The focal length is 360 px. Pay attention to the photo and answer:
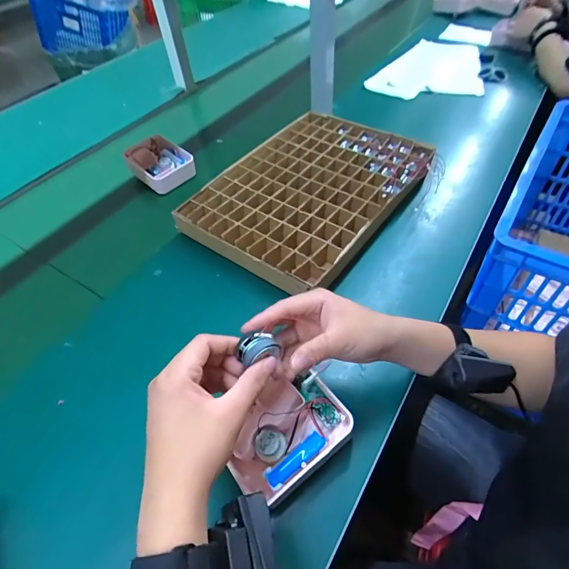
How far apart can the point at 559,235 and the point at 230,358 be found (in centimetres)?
92.7

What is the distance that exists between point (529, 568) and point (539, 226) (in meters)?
0.868

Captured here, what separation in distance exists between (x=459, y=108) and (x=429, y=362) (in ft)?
2.984

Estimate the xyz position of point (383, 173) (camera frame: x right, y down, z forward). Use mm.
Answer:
(177, -198, 643)

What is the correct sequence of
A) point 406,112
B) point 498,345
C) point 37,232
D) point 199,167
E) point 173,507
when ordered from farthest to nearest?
1. point 199,167
2. point 406,112
3. point 37,232
4. point 498,345
5. point 173,507

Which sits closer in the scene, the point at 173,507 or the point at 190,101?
the point at 173,507

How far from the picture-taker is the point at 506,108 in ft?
3.429

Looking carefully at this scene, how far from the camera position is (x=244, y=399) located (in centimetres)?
27.5

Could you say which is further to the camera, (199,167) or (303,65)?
(199,167)

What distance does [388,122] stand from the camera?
1039mm

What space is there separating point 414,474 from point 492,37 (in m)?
1.337

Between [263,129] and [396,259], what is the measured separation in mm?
717

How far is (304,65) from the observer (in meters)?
0.860

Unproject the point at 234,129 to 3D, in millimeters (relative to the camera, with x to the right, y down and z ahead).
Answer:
(-147, -460, 1068)

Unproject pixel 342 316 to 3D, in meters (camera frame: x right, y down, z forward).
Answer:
(0.056, 0.031, 0.345)

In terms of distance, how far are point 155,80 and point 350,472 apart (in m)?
1.085

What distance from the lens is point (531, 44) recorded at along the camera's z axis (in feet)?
3.276

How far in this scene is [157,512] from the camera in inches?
9.09

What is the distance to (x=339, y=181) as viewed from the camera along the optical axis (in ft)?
2.132

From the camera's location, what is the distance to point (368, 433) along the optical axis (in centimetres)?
40.2

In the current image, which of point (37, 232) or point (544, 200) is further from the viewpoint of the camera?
point (544, 200)

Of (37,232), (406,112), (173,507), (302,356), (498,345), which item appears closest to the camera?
(173,507)

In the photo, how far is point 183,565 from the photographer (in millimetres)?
213
